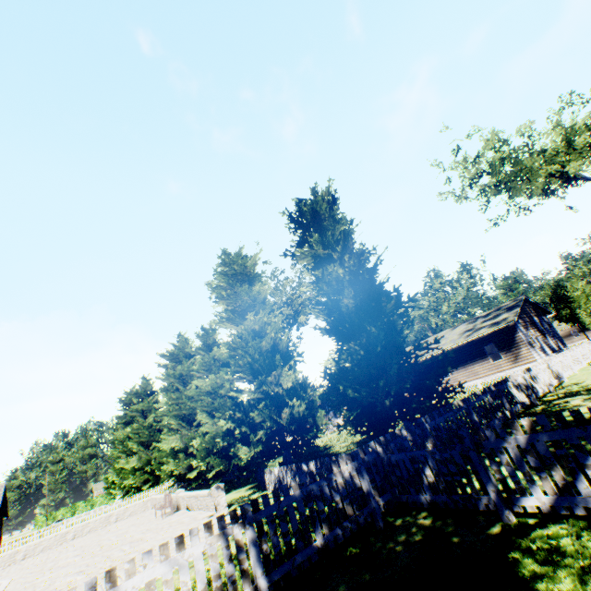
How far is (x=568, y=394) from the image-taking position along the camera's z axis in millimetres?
12234

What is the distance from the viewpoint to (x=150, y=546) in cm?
1084

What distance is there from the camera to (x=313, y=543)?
5074mm

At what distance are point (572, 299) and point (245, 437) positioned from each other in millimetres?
36389

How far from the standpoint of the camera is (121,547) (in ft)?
40.8

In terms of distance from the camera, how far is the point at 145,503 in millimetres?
22984

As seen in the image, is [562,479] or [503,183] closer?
[562,479]

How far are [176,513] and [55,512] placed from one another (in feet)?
269

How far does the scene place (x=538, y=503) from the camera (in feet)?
14.0

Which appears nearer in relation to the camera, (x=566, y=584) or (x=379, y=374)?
(x=566, y=584)

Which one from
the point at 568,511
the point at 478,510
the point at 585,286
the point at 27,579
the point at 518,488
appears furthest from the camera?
the point at 585,286

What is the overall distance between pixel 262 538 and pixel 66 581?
420 inches

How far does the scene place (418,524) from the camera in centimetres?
551

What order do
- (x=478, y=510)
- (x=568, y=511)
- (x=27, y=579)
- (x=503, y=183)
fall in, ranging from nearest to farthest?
(x=568, y=511) → (x=478, y=510) → (x=27, y=579) → (x=503, y=183)

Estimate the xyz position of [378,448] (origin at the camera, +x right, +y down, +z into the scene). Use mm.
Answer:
(1913, 3537, 6840)

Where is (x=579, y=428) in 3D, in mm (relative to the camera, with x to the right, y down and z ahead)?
(3705, 1729, 3855)

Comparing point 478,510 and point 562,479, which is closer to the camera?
point 562,479

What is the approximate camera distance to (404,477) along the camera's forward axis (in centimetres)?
682

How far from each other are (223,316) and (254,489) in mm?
9646

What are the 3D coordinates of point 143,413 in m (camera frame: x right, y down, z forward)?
(-16.14, 12.51, 31.41)

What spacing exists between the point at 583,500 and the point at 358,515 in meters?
3.53

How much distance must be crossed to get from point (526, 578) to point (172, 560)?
4.30 metres

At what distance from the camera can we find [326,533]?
529 centimetres
